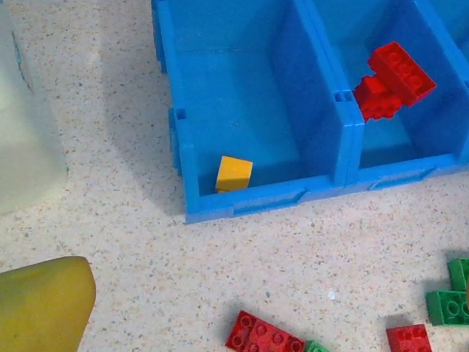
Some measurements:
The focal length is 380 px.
Suppose the image were accidentally flipped top-to-bottom. On which side of centre would the green brick seen at <449, 309> then be, left or right? right
For someone looking through this camera's viewfinder, is the green brick seen at <449, 309> on their right or left? right
